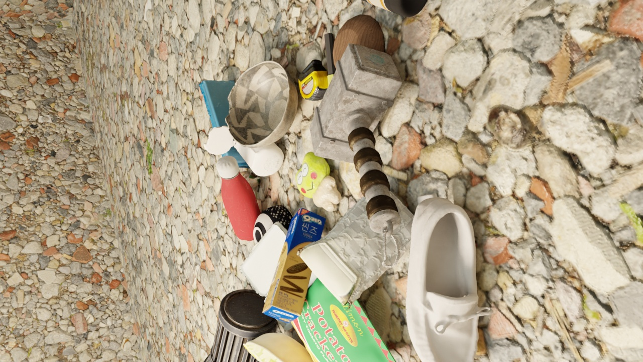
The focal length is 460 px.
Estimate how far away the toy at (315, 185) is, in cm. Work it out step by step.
Opposite edges: (295, 177), (341, 197)
Physical span ~ 9.5 cm
Span in pixels = sqrt((341 - 295)**2 + (197 - 177)**2) = 50 px
Depth = focal length * physical span / span in pixels = 460 * 9.5 / 50 = 87.4 cm
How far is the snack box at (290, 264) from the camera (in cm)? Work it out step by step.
Opposite edges: (313, 212), (278, 320)
Physical span ~ 20.9 cm
Span in pixels = sqrt((313 - 278)**2 + (320 - 212)**2) = 114 px
Depth = focal length * physical span / span in pixels = 460 * 20.9 / 114 = 84.3 cm
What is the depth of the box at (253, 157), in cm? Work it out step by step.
Opposite edges: (207, 138), (281, 165)
Physical span ~ 16.9 cm
Span in pixels = sqrt((281 - 207)**2 + (165 - 138)**2) = 79 px
Depth = focal length * physical span / span in pixels = 460 * 16.9 / 79 = 98.4 cm
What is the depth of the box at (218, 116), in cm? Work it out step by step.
Opposite edges: (226, 80), (240, 167)
Physical span ~ 21.0 cm
Span in pixels = sqrt((240 - 226)**2 + (167 - 80)**2) = 88 px
Depth = focal length * physical span / span in pixels = 460 * 21.0 / 88 = 109.8 cm
